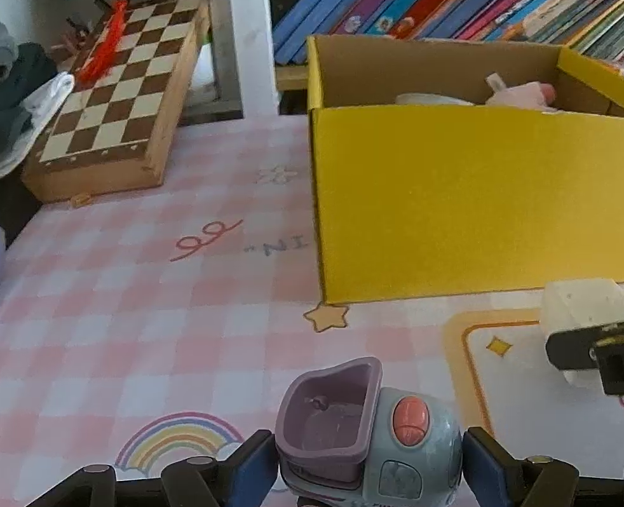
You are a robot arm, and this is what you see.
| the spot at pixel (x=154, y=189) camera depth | 418 mm |
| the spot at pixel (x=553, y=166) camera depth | 217 mm |
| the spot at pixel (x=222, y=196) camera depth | 392 mm |
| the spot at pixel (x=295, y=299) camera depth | 280 mm |
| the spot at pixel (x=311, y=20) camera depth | 556 mm |
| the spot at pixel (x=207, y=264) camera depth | 317 mm |
